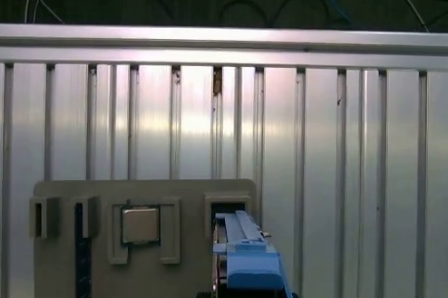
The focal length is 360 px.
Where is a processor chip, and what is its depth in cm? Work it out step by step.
Position in the image: (140, 224)
Opposite edges: (121, 225), (159, 225)
Apparent size = 159 − 121 = 38 px
Physical size ≈ 3.3 cm
Depth = focal length × physical size ÷ apparent size = 360 × 3.3 ÷ 38 = 31.3 cm
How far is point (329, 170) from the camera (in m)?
0.35
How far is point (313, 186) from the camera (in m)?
0.35
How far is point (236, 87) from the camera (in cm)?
34.7
